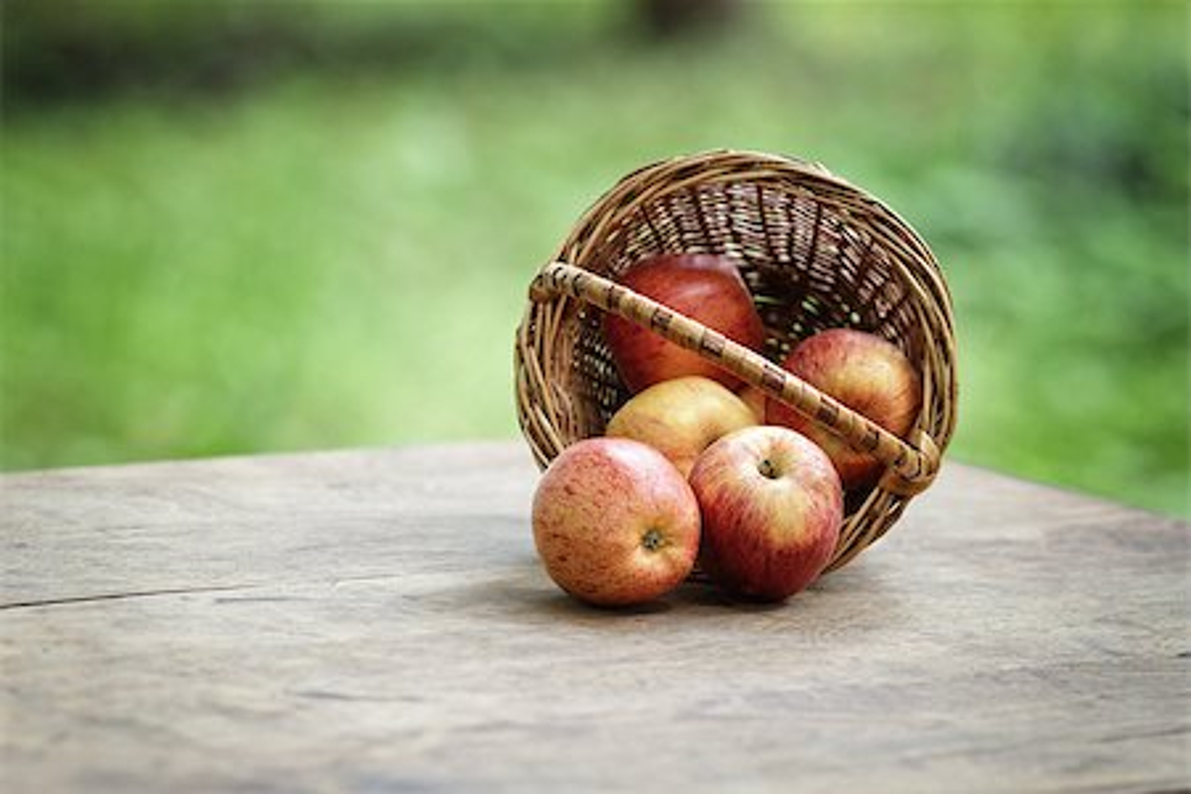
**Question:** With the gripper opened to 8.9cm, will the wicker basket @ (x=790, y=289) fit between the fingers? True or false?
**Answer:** false

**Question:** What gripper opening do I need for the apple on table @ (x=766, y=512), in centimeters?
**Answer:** About 7.1cm.

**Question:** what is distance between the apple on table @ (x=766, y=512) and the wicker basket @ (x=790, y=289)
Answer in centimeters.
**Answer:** Looks like 19.7cm.

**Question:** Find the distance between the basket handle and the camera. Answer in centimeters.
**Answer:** Approximately 119.8cm.

